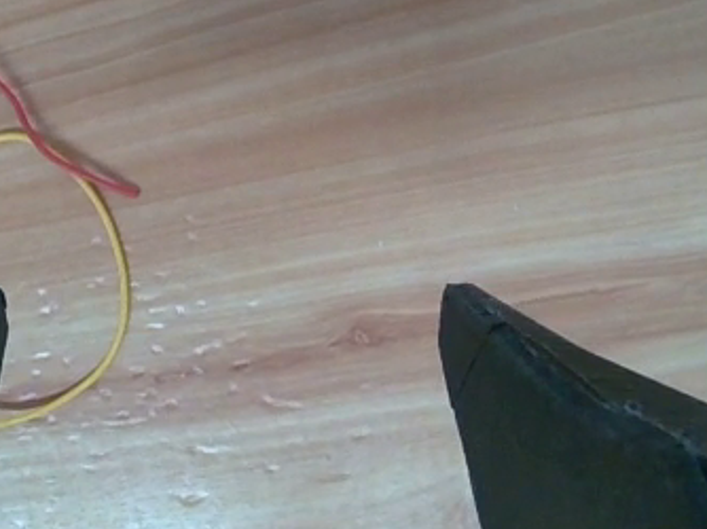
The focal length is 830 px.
| excess range of pixel <56, 468> relative to pixel <542, 394> | 11.1 cm |
| sensor-to-pixel <100, 320> distance | 21.2 cm |
| pixel <172, 360> to pixel <413, 487> dist | 7.1 cm |
| pixel <413, 487> distance from lens | 22.5 cm |
